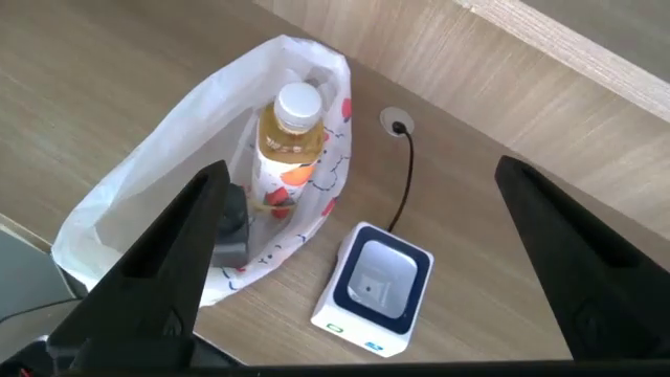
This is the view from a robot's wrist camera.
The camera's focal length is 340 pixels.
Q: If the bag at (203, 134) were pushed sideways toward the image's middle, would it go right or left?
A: right
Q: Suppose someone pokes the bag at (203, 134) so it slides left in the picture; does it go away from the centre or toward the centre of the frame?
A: away from the centre
